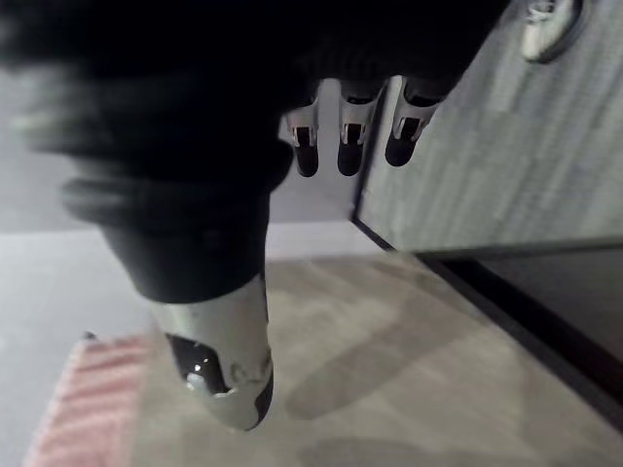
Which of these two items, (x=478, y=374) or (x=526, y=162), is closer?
(x=478, y=374)

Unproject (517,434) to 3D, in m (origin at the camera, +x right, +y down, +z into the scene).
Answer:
(0.093, 0.084, 0.127)

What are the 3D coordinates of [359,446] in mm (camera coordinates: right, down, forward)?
(21, 77, 111)

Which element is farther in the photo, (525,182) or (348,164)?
(525,182)

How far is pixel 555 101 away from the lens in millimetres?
600

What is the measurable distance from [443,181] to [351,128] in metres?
0.81

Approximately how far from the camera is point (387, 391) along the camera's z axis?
13.7 centimetres

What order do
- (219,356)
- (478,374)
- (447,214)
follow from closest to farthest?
(219,356), (478,374), (447,214)

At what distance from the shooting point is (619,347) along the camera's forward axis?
182 millimetres

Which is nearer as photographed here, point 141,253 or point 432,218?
point 141,253

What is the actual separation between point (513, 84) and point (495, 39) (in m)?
0.12

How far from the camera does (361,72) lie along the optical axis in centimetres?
6.7

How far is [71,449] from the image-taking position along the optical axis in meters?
0.46

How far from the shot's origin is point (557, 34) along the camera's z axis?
1.903ft

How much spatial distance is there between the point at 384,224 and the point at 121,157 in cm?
112.5

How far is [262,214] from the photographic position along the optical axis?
0.06 meters

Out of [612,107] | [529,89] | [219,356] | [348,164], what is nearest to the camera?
[219,356]

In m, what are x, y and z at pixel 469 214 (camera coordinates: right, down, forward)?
(0.452, -0.077, 0.802)

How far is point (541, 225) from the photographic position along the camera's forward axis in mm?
647

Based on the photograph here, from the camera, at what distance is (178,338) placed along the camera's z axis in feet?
0.23

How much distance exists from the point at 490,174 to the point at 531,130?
0.405 feet

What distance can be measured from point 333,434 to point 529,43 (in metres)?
0.86

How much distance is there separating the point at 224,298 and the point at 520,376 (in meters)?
0.17
